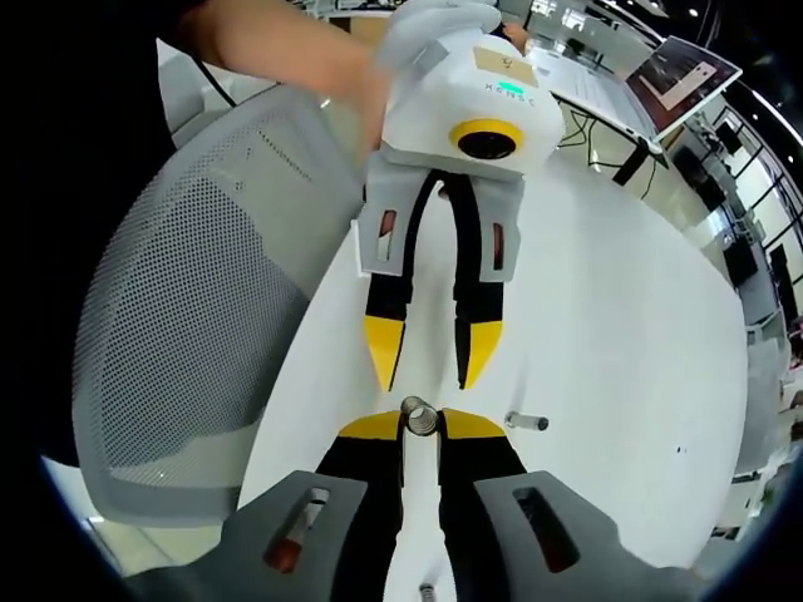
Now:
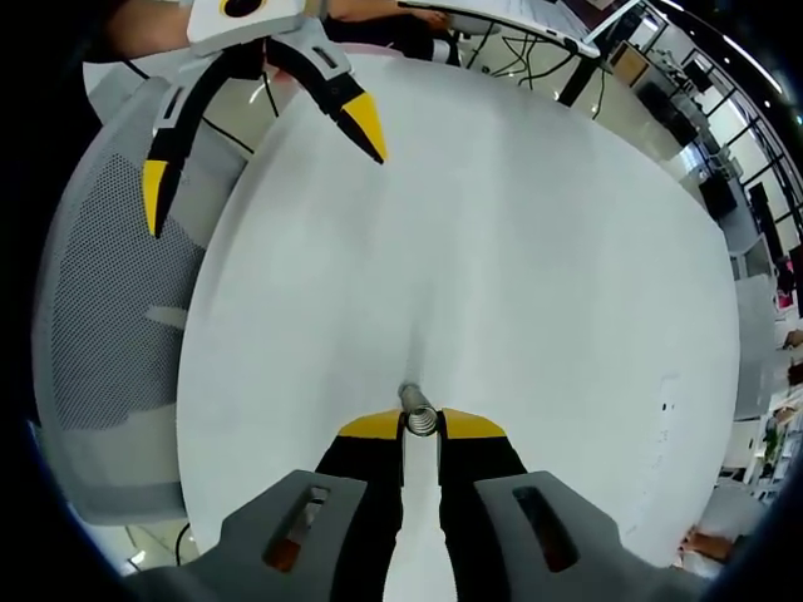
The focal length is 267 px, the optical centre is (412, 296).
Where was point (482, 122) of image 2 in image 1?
[563, 203]
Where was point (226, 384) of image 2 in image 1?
[339, 402]
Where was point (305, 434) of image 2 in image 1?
[416, 453]
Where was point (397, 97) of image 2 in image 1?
hidden
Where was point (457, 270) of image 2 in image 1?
[548, 328]
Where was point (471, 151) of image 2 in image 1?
[557, 229]
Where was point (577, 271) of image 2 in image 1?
[625, 336]
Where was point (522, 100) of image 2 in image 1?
[591, 183]
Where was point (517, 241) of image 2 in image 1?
[587, 310]
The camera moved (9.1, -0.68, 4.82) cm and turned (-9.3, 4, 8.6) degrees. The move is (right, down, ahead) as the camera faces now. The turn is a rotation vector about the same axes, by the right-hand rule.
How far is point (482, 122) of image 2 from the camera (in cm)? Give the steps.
Match in image 1: (563, 203)
Lens distortion: too large to triangulate
Estimated depth: about 27.9 cm
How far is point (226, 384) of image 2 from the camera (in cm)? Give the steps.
Match in image 1: (339, 402)
Lens distortion: too large to triangulate
Estimated depth: about 17.7 cm
